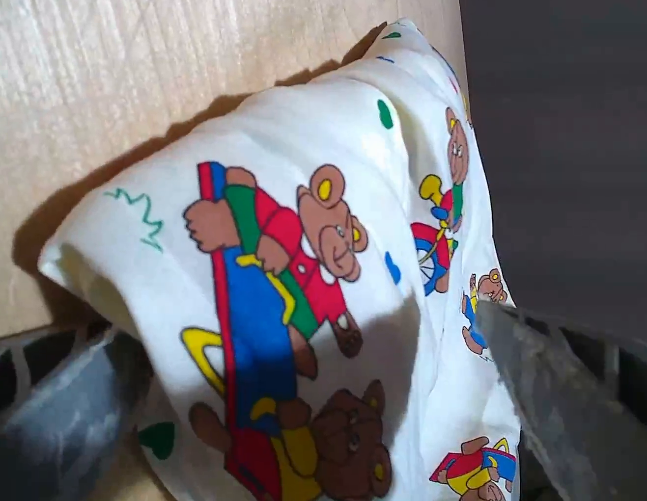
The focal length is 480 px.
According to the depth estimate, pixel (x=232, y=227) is 9.7 cm from the camera.
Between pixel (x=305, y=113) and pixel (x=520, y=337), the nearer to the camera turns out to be pixel (x=520, y=337).
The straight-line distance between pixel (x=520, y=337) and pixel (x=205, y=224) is 6.7 cm.
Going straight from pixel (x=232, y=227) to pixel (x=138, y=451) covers 6.6 cm.
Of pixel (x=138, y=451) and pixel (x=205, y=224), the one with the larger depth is pixel (x=138, y=451).
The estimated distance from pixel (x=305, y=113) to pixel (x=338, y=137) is 1.1 cm.
